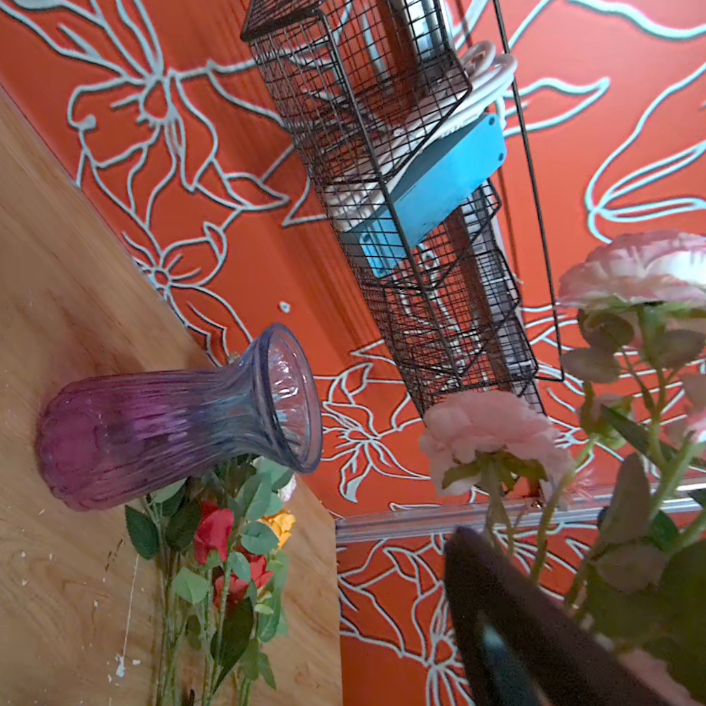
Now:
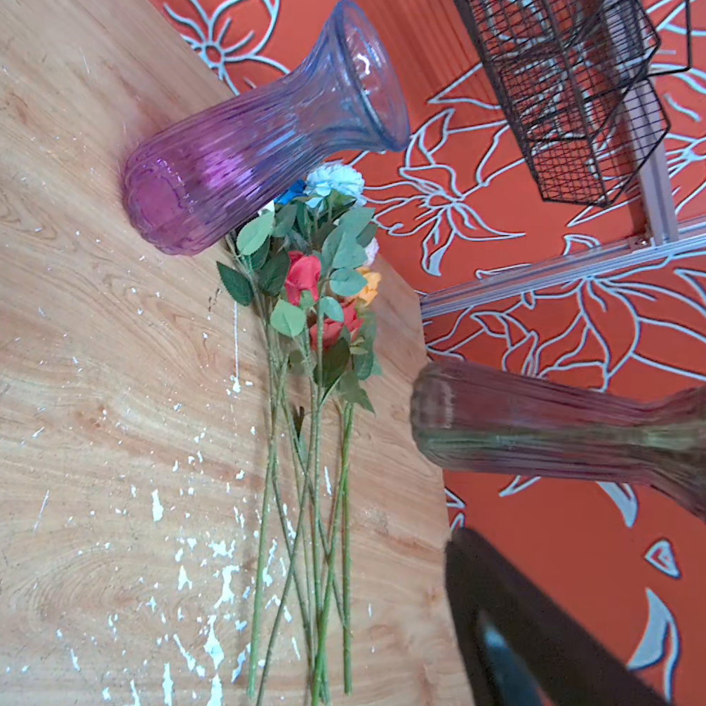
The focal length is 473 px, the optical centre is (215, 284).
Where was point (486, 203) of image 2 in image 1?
[400, 446]
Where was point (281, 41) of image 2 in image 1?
[224, 281]
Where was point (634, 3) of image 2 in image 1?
[517, 323]
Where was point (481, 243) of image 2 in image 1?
[395, 479]
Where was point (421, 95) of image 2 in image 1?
[345, 347]
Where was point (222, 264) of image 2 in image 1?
[131, 509]
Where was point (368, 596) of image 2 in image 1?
out of view
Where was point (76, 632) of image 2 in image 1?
out of view
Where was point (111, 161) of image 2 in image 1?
[33, 399]
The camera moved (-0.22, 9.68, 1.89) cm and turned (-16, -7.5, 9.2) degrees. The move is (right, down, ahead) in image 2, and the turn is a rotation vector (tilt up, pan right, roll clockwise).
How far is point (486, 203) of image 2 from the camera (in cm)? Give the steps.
Same point in image 1: (400, 446)
Lens distortion: small, but non-square pixels can throw off triangulation
Depth by eye ≈ 78.5 cm
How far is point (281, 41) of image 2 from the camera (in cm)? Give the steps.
Same point in image 1: (224, 281)
Lens distortion: small, but non-square pixels can throw off triangulation
Depth by eye ≈ 59.4 cm
